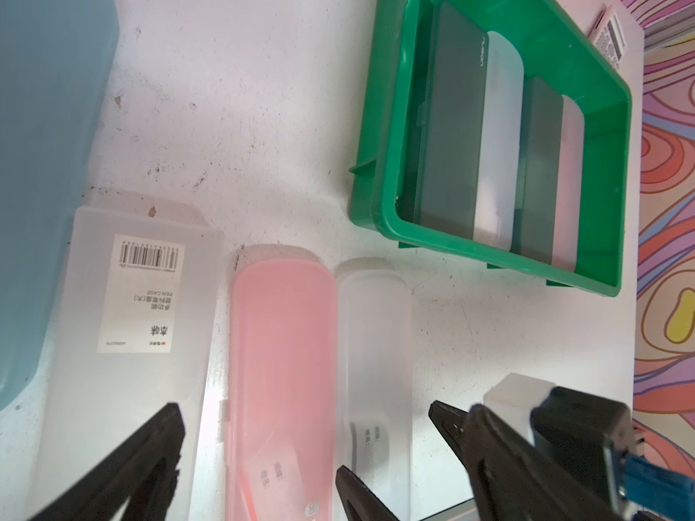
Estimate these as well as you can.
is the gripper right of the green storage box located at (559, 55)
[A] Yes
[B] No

[B] No

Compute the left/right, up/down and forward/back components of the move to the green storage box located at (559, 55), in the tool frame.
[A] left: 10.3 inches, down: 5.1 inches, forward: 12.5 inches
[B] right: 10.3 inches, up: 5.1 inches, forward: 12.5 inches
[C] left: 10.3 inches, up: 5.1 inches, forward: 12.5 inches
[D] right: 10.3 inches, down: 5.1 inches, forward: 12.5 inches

[B] right: 10.3 inches, up: 5.1 inches, forward: 12.5 inches

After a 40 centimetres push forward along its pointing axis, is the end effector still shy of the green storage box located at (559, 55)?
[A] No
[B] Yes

[A] No

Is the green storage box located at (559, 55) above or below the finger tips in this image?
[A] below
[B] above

[B] above

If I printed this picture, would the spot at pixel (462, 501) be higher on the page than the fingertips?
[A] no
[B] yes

[A] no

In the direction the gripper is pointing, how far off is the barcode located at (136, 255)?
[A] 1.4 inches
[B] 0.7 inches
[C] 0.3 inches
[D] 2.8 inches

[D] 2.8 inches

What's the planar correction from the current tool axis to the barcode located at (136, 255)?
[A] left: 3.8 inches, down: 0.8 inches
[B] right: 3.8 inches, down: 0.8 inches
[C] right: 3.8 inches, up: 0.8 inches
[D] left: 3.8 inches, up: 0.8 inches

[D] left: 3.8 inches, up: 0.8 inches

